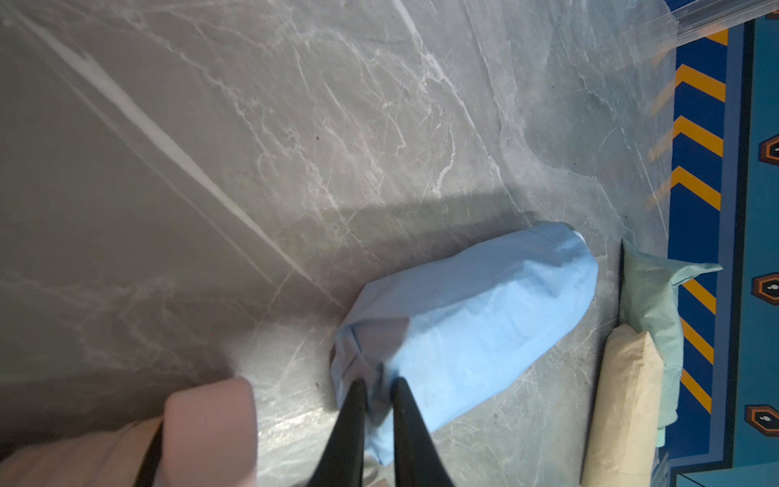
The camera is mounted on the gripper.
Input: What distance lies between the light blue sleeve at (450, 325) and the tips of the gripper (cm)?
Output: About 3.6 centimeters.
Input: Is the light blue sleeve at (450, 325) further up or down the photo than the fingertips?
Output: Up.
